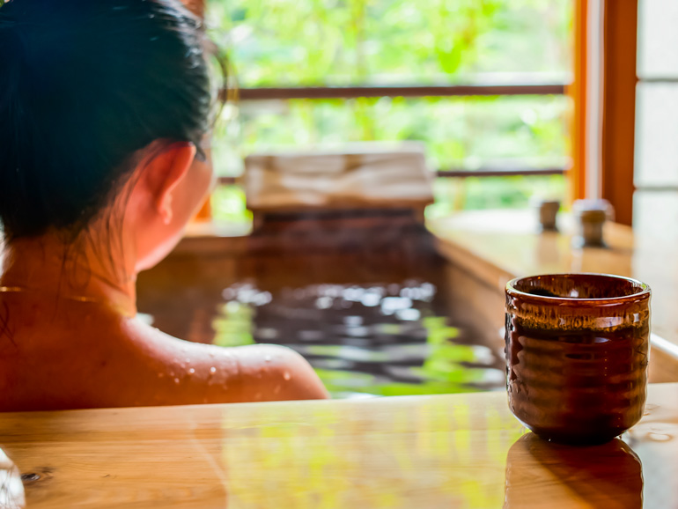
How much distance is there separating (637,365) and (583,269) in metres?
1.07

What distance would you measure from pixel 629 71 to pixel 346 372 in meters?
2.93

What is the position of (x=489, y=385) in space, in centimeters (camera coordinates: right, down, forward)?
(36, 31, 154)

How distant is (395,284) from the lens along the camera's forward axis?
2410 millimetres

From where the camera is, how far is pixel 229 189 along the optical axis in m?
7.57

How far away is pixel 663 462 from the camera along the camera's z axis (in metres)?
0.55

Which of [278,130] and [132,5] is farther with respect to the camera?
[278,130]

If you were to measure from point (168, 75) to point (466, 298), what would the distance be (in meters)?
1.50

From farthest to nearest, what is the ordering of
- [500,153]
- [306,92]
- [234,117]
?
1. [500,153]
2. [306,92]
3. [234,117]

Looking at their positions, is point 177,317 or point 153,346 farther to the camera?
point 177,317

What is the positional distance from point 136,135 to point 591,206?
1.58 metres

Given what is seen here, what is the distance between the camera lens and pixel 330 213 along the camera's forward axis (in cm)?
261

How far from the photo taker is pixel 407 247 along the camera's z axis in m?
2.59

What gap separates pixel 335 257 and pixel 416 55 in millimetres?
5237

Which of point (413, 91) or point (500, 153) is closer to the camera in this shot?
point (413, 91)

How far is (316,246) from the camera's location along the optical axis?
2.55 metres

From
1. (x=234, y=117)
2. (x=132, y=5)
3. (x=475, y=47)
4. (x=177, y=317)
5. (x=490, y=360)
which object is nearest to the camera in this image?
(x=132, y=5)

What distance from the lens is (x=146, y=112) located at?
0.80m

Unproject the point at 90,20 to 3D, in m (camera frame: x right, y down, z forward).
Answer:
(-0.29, -0.27, 0.74)

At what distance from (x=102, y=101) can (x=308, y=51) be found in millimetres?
6442

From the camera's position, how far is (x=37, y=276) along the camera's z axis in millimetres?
788

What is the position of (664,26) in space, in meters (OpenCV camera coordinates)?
(1.85, -1.30, 3.68)

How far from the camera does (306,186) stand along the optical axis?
2.62 meters
